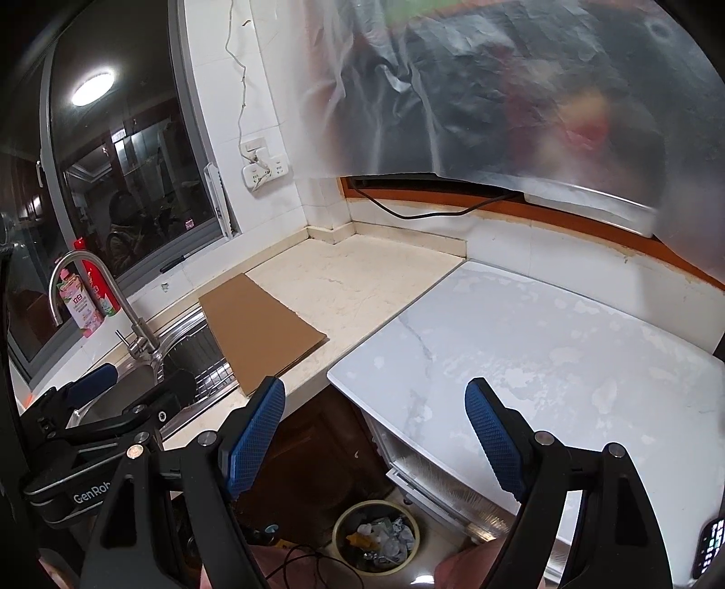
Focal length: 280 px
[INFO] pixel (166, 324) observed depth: 28.1 in
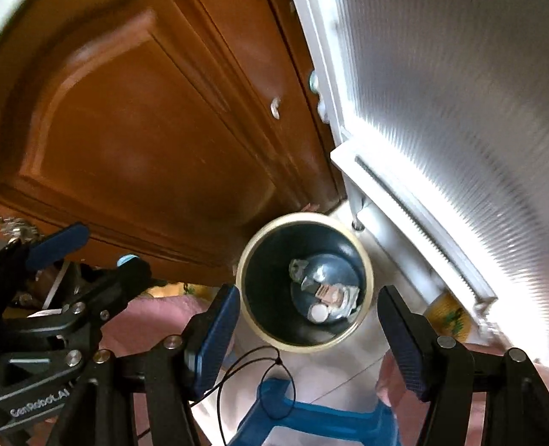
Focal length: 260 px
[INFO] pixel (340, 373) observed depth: 21.0 in
